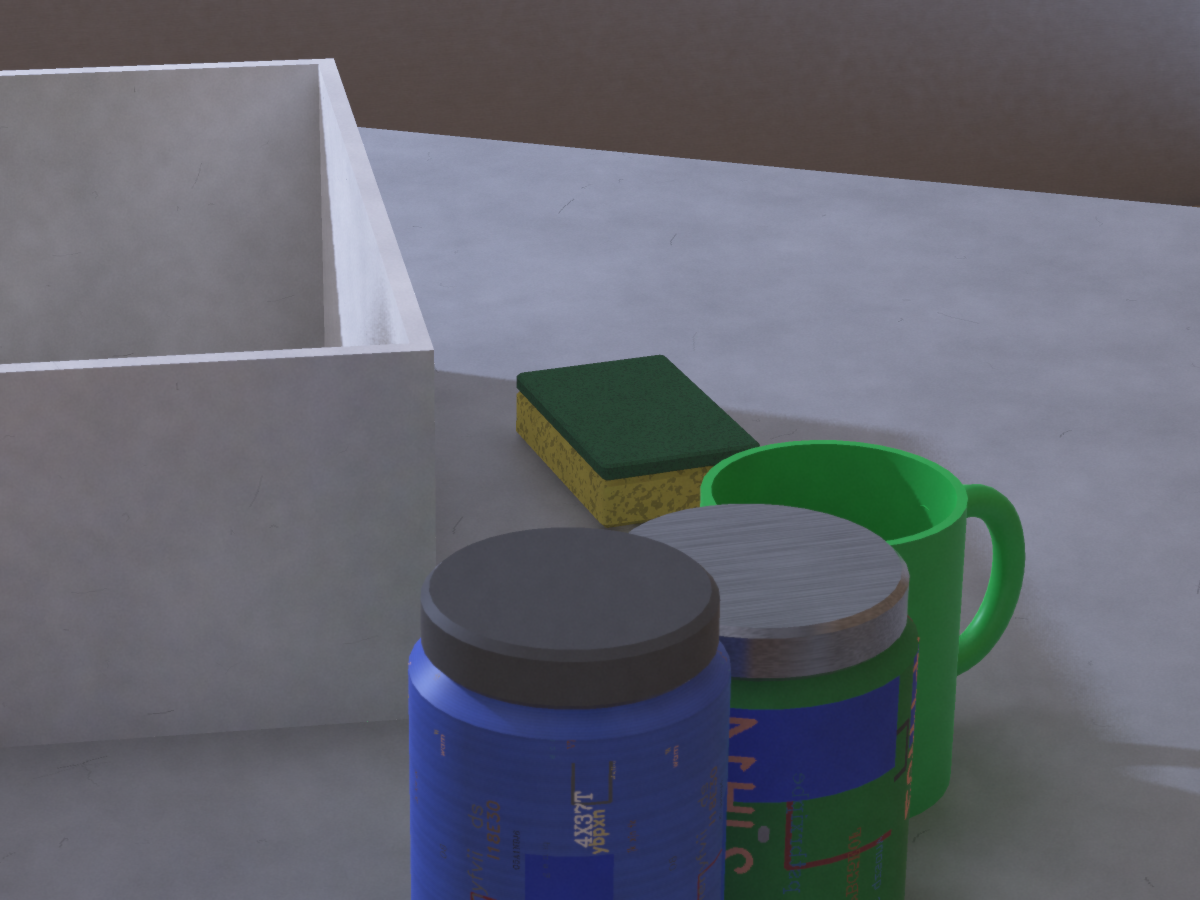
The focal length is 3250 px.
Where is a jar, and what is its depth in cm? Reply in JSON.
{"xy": [568, 722], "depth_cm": 72.5}
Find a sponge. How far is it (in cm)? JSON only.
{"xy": [626, 435], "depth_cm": 113.0}
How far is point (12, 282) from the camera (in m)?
1.22
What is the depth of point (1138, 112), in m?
4.29
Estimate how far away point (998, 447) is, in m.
1.19
